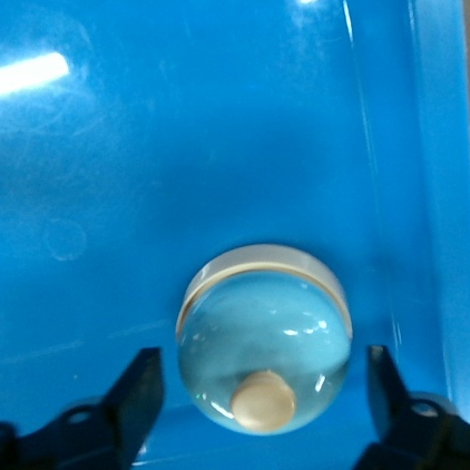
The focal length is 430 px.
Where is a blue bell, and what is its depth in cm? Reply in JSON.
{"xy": [264, 336], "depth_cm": 13.1}
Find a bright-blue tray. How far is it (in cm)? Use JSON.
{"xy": [423, 158], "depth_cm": 12.4}
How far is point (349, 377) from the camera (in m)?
0.18
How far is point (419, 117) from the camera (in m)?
0.12
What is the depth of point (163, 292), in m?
0.17
